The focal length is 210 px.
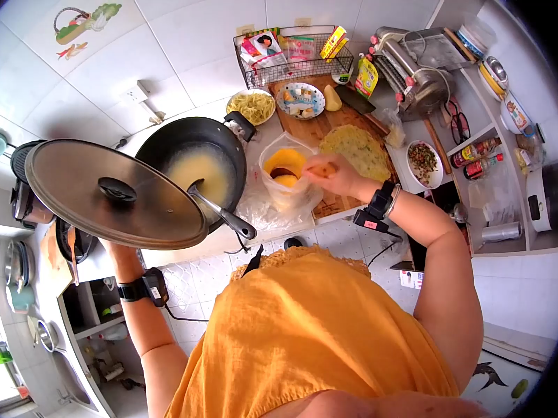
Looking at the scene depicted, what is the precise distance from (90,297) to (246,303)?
149.2cm

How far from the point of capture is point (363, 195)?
0.38 m

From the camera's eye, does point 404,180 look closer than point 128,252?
No

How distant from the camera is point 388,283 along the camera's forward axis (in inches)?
51.07

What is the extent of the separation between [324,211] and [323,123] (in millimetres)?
327

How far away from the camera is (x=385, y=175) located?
0.69m

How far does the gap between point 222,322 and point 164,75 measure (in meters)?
0.74

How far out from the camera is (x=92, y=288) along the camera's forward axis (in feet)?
3.17

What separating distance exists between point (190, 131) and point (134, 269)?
0.43 metres

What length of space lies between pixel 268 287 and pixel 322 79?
2.765 feet

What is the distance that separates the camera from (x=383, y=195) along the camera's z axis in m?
0.35

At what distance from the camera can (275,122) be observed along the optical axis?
2.450ft

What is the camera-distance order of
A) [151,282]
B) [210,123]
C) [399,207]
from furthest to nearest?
1. [210,123]
2. [399,207]
3. [151,282]

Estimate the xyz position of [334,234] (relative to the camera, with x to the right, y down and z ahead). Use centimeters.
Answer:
(37.4, 16.9, 139.8)

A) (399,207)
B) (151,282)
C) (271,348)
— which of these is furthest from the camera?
(399,207)

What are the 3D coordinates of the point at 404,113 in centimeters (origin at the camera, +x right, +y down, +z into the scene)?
(50.5, -37.6, 68.1)

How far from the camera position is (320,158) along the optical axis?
37.8cm

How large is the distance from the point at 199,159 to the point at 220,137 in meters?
0.11

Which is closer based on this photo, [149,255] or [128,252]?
[128,252]

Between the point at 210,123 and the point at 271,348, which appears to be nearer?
the point at 271,348

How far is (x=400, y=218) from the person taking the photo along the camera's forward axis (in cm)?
33.4

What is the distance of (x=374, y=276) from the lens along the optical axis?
1360 mm

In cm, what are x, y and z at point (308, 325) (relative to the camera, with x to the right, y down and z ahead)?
(3.6, 13.2, 21.8)
